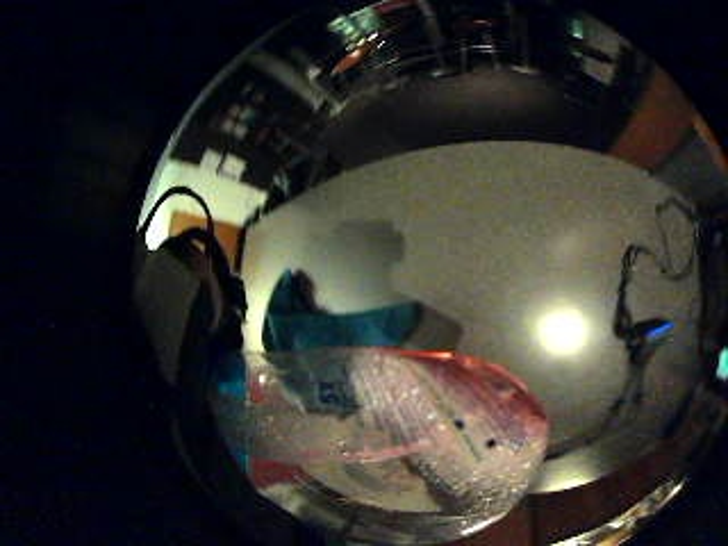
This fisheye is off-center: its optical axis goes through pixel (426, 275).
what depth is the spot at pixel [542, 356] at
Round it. 18 centimeters
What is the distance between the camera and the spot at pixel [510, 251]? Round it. 21 centimeters
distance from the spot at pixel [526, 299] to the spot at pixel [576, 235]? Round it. 11 centimeters
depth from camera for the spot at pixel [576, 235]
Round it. 18 centimeters
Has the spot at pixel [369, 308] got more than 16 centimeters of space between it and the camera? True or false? true
